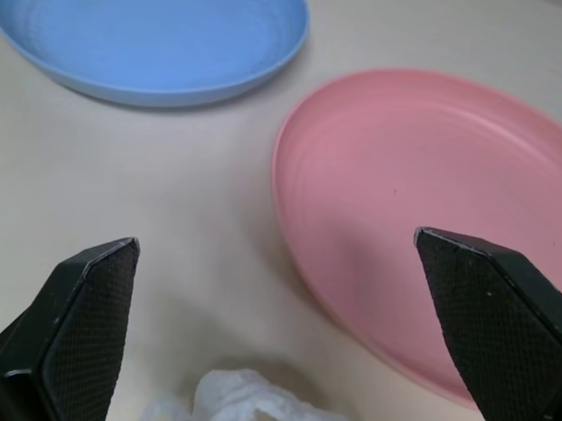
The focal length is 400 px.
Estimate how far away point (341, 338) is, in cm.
16.0
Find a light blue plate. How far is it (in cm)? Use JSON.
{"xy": [130, 45], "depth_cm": 25.0}
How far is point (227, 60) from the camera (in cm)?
25.1
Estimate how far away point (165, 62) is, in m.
0.243
